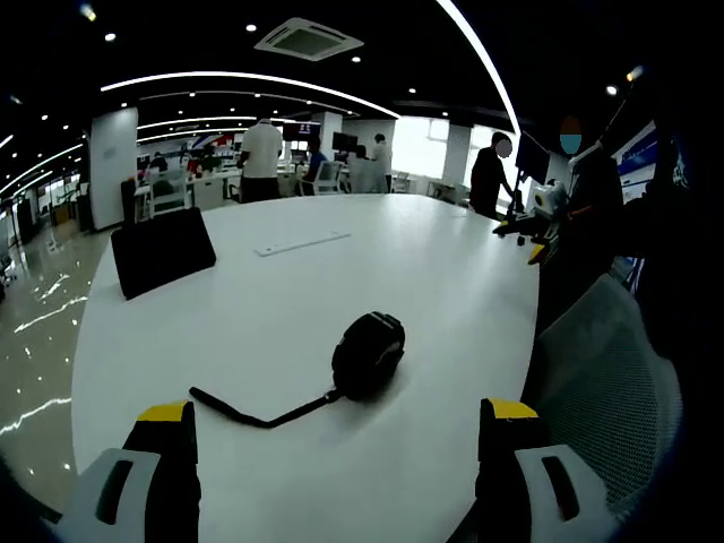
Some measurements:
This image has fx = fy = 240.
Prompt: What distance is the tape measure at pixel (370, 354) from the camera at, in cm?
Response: 22.2 cm

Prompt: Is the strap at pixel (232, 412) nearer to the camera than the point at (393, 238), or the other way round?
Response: the strap at pixel (232, 412)

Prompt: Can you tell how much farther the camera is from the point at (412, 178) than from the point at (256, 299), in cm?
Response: 527.4 cm

